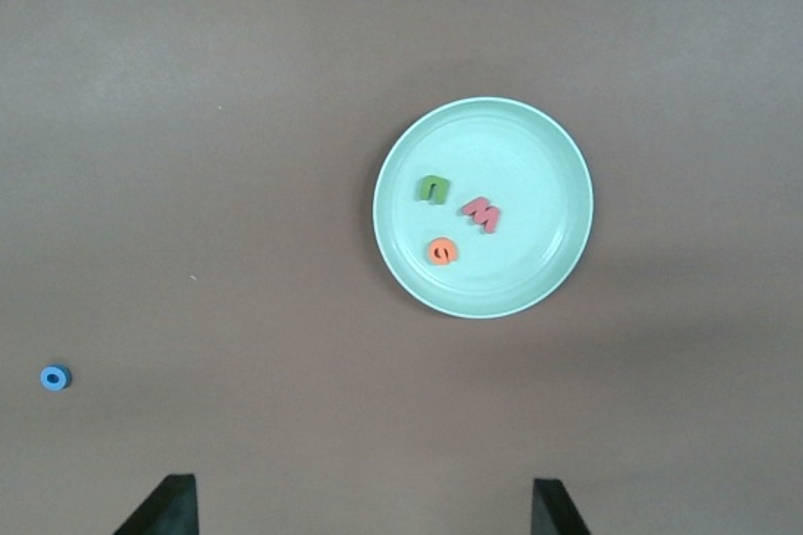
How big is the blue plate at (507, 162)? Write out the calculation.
Physical size ≈ 19.7 cm
Edge pixels: (373, 207), (593, 207)
Apparent size = 593 − 373 = 220 px
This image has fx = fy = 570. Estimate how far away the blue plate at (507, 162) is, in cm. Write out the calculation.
Distance from the camera = focal length × physical size / apparent size = 570 × 19.7 / 220 = 51.0 cm
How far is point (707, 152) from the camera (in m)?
0.529
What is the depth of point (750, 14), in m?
0.501
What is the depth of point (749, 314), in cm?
56.9
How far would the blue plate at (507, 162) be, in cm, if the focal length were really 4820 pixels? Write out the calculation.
Distance from the camera = focal length × physical size / apparent size = 4820 × 19.7 / 220 = 431.6 cm
